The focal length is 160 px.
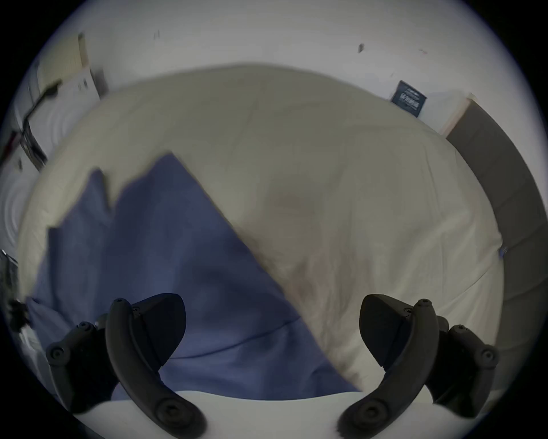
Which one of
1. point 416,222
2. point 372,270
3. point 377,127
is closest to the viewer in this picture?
point 372,270

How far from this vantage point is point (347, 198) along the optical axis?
17.8 cm

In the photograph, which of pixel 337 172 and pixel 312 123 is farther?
pixel 312 123

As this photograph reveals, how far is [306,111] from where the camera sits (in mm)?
219

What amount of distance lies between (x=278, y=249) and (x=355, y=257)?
8.5cm

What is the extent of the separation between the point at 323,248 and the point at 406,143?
0.968ft

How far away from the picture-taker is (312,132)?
204 millimetres

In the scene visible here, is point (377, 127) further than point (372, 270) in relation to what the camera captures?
Yes

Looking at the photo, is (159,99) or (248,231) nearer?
(248,231)

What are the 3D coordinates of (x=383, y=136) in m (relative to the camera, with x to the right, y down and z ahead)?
(0.197, -0.150, 0.224)

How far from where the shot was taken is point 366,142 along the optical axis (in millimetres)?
211

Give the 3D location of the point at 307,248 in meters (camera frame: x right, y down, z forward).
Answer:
(0.033, 0.029, 0.158)

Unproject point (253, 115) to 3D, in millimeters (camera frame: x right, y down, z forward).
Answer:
(-31, -156, 208)

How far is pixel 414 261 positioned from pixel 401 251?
2.9 centimetres

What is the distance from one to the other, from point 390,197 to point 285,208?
15.1cm

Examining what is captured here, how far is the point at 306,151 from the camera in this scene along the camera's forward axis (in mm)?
192

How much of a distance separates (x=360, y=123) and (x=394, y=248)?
21.1 centimetres

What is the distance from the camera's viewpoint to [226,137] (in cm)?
19.1

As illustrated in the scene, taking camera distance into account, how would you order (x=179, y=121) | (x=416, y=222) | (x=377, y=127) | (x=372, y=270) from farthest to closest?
(x=377, y=127) > (x=179, y=121) > (x=416, y=222) > (x=372, y=270)

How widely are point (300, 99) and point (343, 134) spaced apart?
101mm

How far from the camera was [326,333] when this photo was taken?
0.132 metres

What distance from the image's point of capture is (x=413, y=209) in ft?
0.605

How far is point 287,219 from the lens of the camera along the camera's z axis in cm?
16.6
